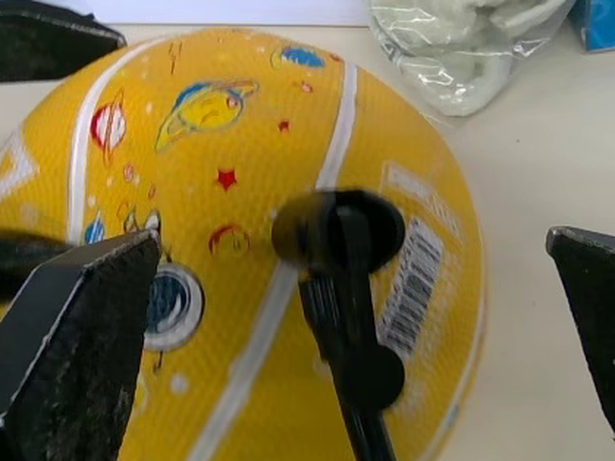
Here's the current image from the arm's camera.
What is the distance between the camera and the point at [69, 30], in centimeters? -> About 16.6 centimeters
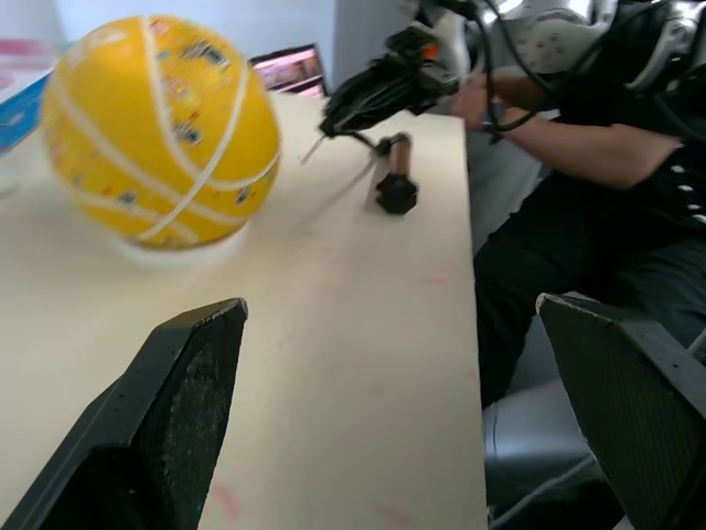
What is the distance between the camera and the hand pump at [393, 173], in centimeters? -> About 42.4 centimeters
